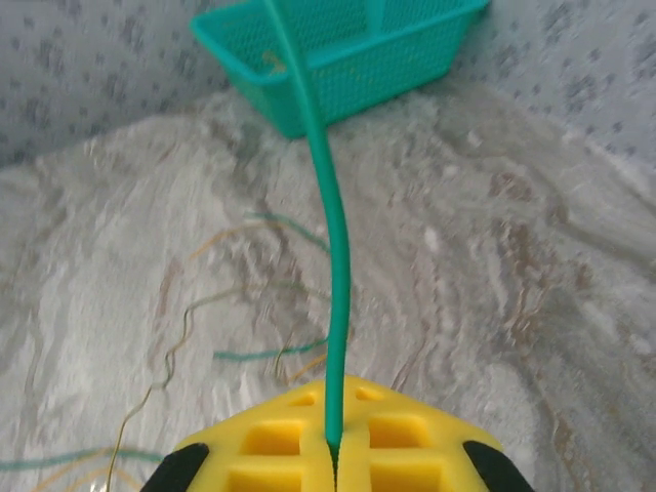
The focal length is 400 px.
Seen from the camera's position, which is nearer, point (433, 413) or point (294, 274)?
point (433, 413)

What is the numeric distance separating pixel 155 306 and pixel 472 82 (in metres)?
0.525

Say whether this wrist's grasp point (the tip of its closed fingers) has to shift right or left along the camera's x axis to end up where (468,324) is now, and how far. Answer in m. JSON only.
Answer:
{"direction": "right", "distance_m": 0.116}

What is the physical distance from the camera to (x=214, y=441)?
64mm

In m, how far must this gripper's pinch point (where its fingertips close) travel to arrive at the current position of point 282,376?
0.240

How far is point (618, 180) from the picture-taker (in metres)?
0.427

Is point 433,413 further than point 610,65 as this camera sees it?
No

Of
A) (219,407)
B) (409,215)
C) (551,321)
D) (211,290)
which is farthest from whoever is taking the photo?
(409,215)

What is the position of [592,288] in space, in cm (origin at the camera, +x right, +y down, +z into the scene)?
(22.9, 3.7, 34.5)

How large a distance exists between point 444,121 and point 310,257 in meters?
0.280

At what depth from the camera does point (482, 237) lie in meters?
0.394

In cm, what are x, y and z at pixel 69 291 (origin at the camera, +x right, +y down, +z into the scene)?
(-26.1, 4.5, 39.8)

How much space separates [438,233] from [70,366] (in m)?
0.359

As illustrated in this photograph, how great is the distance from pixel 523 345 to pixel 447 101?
1.225 feet

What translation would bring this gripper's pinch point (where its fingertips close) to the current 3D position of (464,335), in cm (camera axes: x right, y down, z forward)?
(11.0, 3.8, 23.5)

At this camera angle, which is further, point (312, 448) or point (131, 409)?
point (131, 409)

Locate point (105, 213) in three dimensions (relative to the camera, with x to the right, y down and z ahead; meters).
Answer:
(-0.266, -0.039, 0.471)

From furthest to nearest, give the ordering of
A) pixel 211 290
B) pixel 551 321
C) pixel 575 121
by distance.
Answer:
pixel 575 121
pixel 211 290
pixel 551 321

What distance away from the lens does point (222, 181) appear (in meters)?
0.489

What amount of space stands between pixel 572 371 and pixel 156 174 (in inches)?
19.48

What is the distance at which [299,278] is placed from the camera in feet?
1.255

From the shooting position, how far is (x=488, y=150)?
1.582 feet

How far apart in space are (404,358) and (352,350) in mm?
43

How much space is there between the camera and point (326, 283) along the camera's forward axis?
37.5cm

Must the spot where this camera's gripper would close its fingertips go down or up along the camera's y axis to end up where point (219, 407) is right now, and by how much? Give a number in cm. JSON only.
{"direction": "down", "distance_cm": 8.9}

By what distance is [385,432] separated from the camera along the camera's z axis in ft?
0.234

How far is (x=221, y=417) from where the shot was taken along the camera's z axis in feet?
0.991
